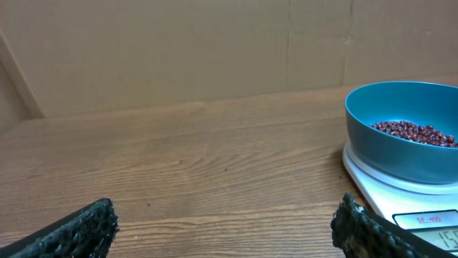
How should I move, left or right, to get my gripper in line with the display seen at <441, 236>?
=> right
Which side of the fingers is the white scale seen at <416, 204> on, and how far over in cm?
=> right: 20.7 centimetres
Which side would I find the bowl seen at <418, 102> on relative to my fingers, left or right?
=> right
From the tips of the fingers, how far forward along the approach axis is the bowl seen at <418, 102> in cm?
=> 24.7 centimetres
